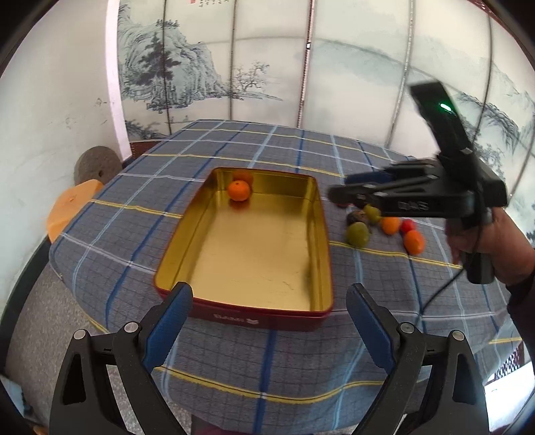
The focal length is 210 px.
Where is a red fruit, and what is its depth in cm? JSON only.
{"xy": [407, 225], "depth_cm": 30.4}
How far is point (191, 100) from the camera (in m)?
1.13
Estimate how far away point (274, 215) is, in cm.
32.8
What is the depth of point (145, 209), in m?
0.32
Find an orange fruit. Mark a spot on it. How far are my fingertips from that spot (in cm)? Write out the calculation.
Where the fingertips would meet: pixel (268, 279), depth ≈ 13.1 cm
Orange fruit: pixel (238, 189), depth ≈ 33.2 cm
Forward = object depth - fingertip depth = 33.2 - 13.1 = 20.1 cm
Right of the fingertips ≈ -4.9 cm
Down from the fingertips ≈ -9.5 cm
Distance = √(forward² + right² + down²) = √(20.1² + (-4.9)² + (-9.5)²) = 22.8 cm
